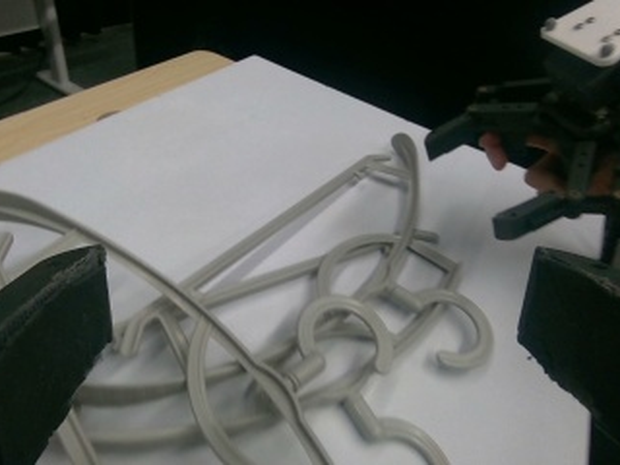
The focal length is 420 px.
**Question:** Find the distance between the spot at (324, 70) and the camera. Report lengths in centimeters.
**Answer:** Somewhere near 98.8 centimeters.

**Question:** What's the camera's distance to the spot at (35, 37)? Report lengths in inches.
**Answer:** It's 76.0 inches away.

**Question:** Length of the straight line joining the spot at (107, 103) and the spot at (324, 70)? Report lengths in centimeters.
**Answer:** I'd say 59.7 centimeters.

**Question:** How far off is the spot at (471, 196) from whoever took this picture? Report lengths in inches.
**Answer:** It's about 18.7 inches away.

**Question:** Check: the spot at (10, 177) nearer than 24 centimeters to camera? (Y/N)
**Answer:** N

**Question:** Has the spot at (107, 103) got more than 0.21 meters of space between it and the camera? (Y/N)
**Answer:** Y

